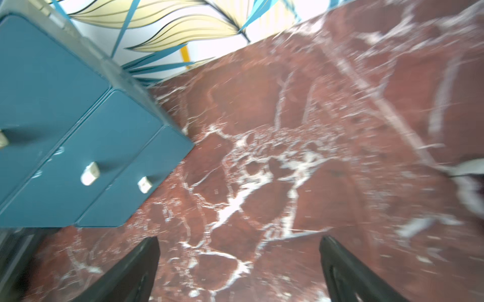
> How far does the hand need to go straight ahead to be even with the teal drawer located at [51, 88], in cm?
I'd say 8.5 cm.
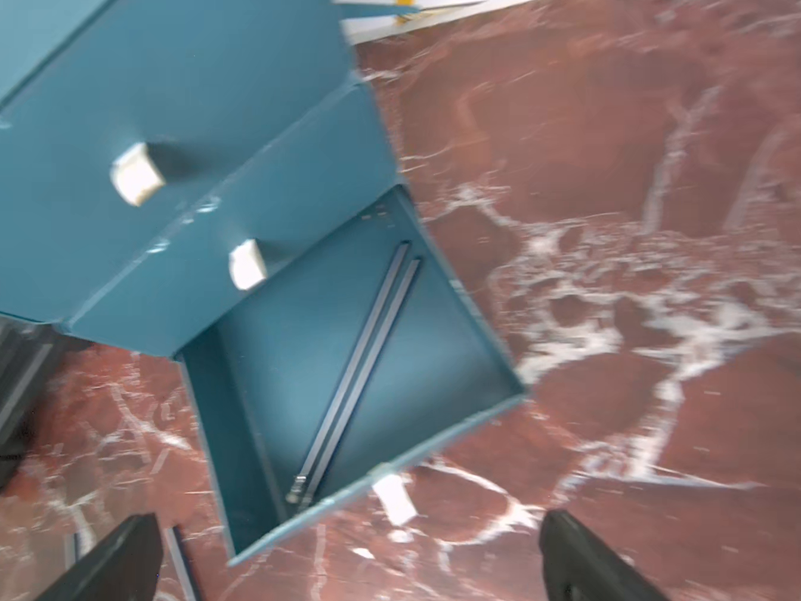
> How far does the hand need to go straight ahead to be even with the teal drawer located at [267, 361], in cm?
I'd say 20.5 cm.
